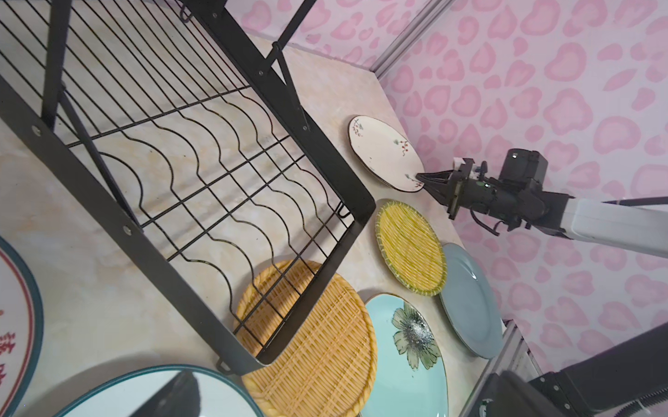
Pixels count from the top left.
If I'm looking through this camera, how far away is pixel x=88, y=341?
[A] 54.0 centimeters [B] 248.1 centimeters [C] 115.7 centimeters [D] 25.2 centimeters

D

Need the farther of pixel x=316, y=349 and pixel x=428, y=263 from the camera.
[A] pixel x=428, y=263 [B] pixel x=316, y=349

A

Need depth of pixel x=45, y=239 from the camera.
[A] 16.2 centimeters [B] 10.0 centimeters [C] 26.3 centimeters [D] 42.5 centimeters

C

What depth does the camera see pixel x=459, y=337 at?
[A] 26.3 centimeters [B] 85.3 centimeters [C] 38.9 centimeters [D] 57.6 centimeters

D

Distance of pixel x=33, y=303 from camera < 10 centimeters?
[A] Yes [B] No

B

